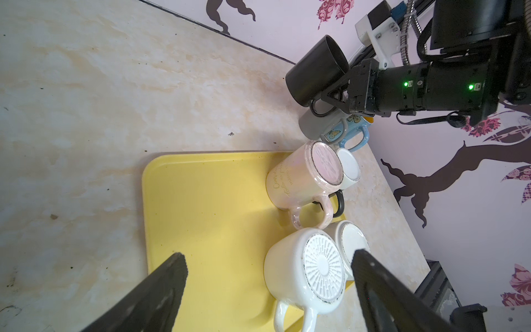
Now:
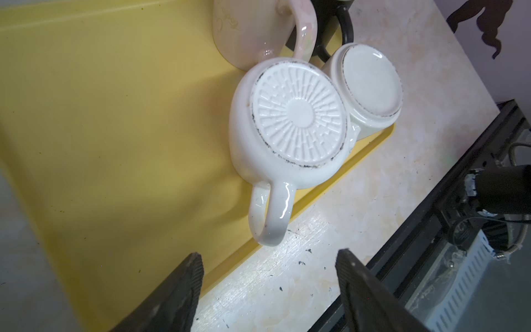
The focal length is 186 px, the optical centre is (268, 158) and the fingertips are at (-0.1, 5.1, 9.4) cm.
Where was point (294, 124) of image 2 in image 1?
[320, 273]
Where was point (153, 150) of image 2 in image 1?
[221, 256]
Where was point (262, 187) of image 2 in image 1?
[285, 302]
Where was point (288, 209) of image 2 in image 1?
[312, 327]
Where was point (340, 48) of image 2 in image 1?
[339, 222]
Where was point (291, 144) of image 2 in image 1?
[318, 285]
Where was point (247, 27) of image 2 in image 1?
[293, 196]
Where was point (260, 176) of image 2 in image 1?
[299, 302]
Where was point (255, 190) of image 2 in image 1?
[280, 304]
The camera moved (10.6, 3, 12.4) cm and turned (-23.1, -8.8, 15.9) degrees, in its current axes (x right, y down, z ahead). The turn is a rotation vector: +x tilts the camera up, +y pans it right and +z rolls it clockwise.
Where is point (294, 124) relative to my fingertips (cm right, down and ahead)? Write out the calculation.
In image 1: (320, 273)
Lens distortion: small
Corrected for the turn = (320, 273) rotated by (23.1, 8.8, -15.9) degrees = (361, 171)
Disparity in x = 361 − 294 = 67 px
Pixels from centre = 361 − 268 = 93 px
Depth = (focal length × move right − pixels from centre × move ahead) ÷ disparity = (186 × 10.6 − 93 × 12.4) ÷ 67 = (1971.6 − 1153.2) ÷ 67 = 818.4 ÷ 67 = 12.2 cm
Right of the camera = (x − centre x) × depth ÷ focal length = (294 − 268) × 12.2 ÷ 186 = 1.7 cm
Down from the camera = (y − centre y) × depth ÷ focal length = (124 − 158) × 12.2 ÷ 186 = -2.2 cm
From the fingertips = (right, down, depth) − fingertips = (1.7, -2.2, 12.2) − (-0.1, 5.1, 9.4) = (1.8, -7.3, 2.8) cm
Between the fingers? no
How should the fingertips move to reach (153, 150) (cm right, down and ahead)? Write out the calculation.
In image 1: (221, 256)
Lens distortion: small
Corrected for the turn = (221, 256) rotated by (23.1, 8.8, -15.9) degrees = (269, 177)
Disparity in x = 269 − 153 = 116 px
Pixels from centre = 269 − 268 = 1 px
Depth = (focal length × move right − pixels from centre × move ahead) ÷ disparity = (186 × 10.6 − 1 × 12.4) ÷ 116 = (1971.6 − 12.4) ÷ 116 = 1959.2 ÷ 116 = 16.9 cm
Right of the camera = (x − centre x) × depth ÷ focal length = (153 − 268) × 16.9 ÷ 186 = -10.4 cm
Down from the camera = (y − centre y) × depth ÷ focal length = (150 − 158) × 16.9 ÷ 186 = -0.7 cm
From the fingertips = (right, down, depth) − fingertips = (-10.4, -0.7, 16.9) − (-0.1, 5.1, 9.4) = (-10.3, -5.8, 7.5) cm
Between the fingers? no
